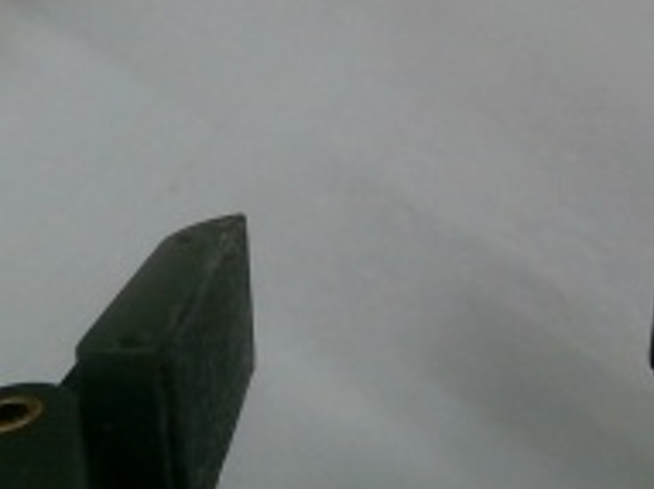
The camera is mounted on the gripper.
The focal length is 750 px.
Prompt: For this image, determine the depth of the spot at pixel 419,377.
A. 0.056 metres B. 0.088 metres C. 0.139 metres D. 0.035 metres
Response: C

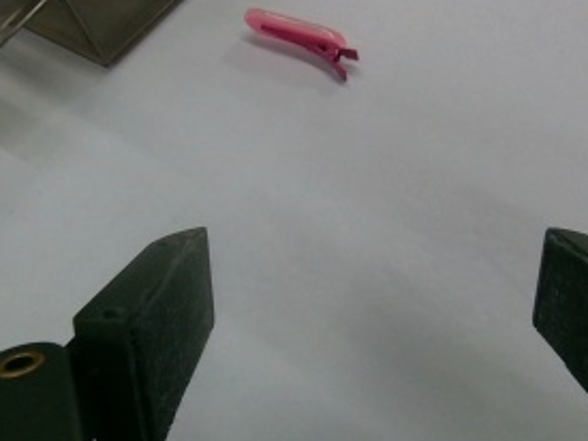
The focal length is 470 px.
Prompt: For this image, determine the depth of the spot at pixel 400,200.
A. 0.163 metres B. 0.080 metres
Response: A

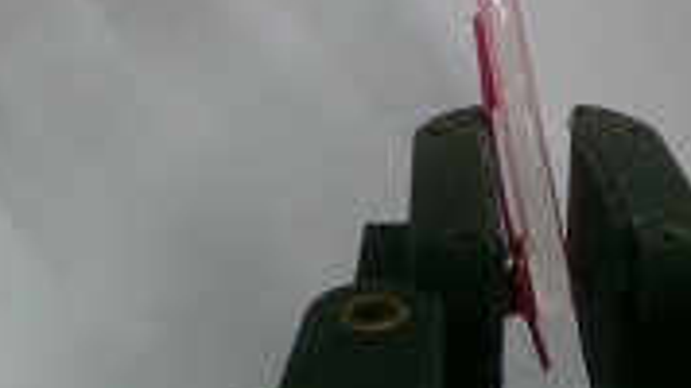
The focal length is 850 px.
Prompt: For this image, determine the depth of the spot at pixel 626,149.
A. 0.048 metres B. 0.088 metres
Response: B

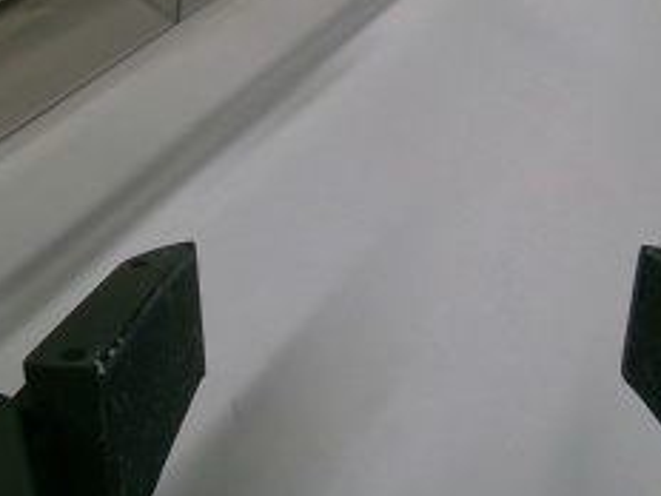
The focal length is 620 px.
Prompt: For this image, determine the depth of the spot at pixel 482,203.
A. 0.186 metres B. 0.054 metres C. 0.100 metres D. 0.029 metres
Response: A

